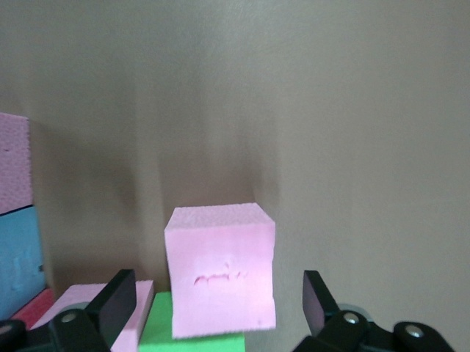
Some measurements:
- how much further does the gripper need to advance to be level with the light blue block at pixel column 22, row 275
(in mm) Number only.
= 13
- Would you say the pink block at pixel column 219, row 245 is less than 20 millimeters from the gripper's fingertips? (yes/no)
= no
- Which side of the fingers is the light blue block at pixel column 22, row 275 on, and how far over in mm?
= left by 125
